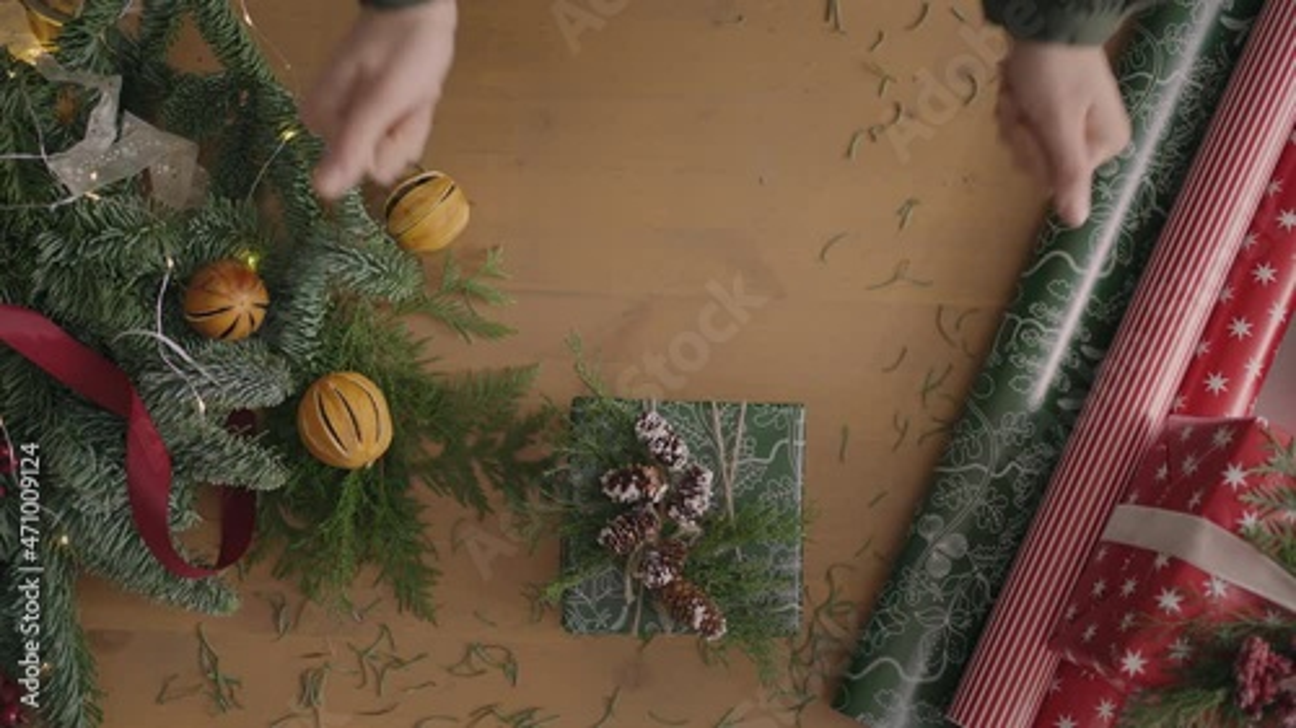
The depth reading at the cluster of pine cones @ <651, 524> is 122 cm.
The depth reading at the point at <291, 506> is 126 cm.
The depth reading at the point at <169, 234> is 114 cm.
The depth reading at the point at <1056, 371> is 128 cm.
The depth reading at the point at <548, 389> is 129 cm.
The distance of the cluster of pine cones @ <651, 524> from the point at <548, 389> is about 13 cm.
